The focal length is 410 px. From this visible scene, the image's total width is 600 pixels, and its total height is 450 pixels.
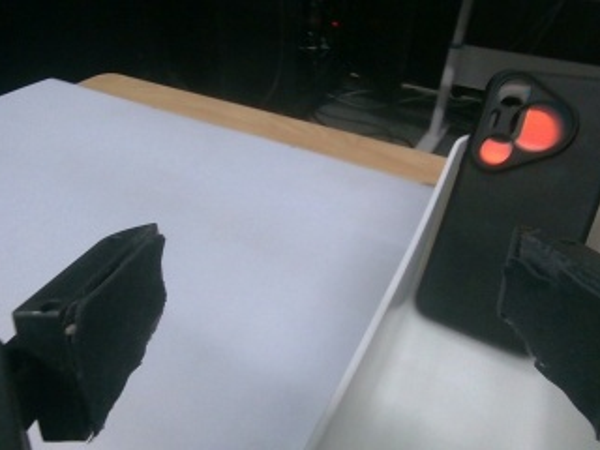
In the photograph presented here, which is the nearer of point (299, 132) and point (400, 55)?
point (299, 132)

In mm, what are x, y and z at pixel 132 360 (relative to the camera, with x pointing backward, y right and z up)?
(-79, -33, -27)

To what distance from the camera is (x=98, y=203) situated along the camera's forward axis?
0.355 metres

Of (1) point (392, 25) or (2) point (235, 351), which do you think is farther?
(1) point (392, 25)

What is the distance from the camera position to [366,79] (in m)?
1.918

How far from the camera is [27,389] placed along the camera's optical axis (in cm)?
6.4

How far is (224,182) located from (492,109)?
23.3 cm

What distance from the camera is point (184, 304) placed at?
27.4cm

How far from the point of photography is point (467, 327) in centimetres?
25.3

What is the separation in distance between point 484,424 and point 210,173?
11.85 inches

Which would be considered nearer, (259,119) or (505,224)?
(505,224)

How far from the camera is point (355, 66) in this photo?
1995 mm

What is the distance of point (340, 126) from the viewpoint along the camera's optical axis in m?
1.814

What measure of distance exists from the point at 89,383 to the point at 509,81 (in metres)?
0.270

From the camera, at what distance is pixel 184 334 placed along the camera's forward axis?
0.256 metres

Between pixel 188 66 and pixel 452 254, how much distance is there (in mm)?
1493

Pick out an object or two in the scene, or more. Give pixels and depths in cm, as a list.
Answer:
- phone case [522,188]: 24.4 cm
- tray wall [400,282]: 17.5 cm

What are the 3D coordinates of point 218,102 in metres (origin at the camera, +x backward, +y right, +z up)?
(-0.566, -0.114, 0.172)
